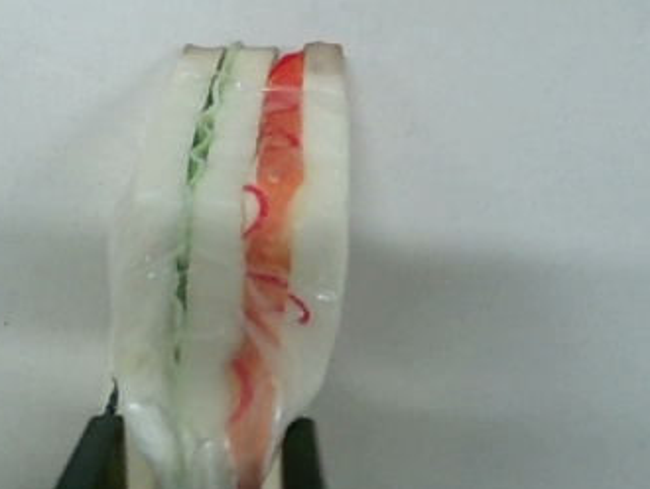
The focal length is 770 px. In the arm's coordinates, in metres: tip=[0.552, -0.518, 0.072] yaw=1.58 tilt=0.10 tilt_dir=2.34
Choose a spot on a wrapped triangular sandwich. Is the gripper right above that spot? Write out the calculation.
Wrapped triangular sandwich: pixel (237, 300)
Where the gripper would land: (204, 456)
Error right in the picture ≈ 0.006 m
Error up in the picture ≈ 0.035 m
Picture right, in the arm's axes = (cos(yaw), sin(yaw)) = (cos(1.58), sin(1.58)) = (-0.009, 1.000)
Picture up, in the arm's axes = (-sin(yaw), cos(yaw)) = (-1.000, -0.009)
Move = error right * picture right + error up * picture up = 0.006 * (-0.009, 1.000) + 0.035 * (-1.000, -0.009) = (-0.035, 0.006) m
Goal = tip + move = (0.552, -0.518) + (-0.035, 0.006) = (0.517, -0.512) m
Length of the move = sqrt((-0.035)^2 + 0.006^2) = 0.036 m
Lined up (within 0.02 m)? 0.036 >= 0.02, so no
